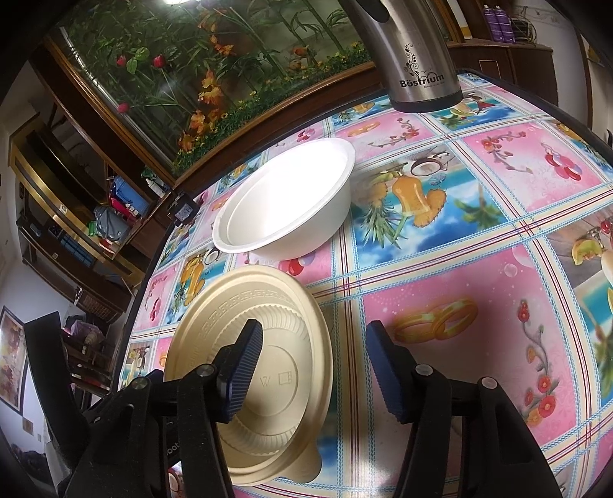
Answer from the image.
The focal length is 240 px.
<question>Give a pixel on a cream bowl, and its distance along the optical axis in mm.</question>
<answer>(238, 303), 179mm</answer>
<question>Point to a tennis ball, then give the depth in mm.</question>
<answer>This image doesn't seem to have a tennis ball in it.</answer>
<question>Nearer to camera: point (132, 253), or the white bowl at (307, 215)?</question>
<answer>The white bowl at (307, 215)</answer>
